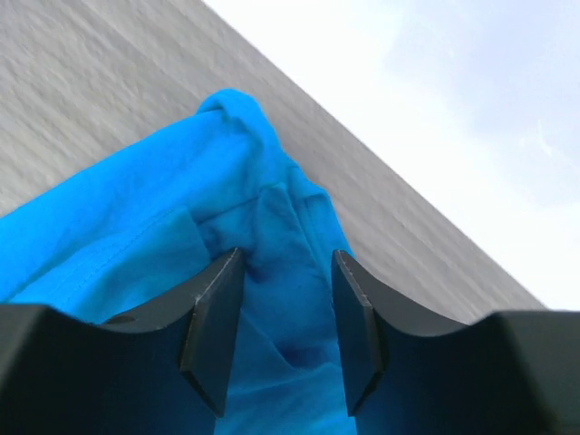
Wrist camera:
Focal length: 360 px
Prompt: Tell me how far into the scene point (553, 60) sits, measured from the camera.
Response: 21.1 cm

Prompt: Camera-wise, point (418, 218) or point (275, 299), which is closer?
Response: point (275, 299)

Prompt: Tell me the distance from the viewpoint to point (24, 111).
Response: 13.7 cm

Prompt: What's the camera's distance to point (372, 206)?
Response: 17.3 cm

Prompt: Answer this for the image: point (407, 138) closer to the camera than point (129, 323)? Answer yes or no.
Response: no

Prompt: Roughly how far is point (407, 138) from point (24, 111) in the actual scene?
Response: 17.0 cm

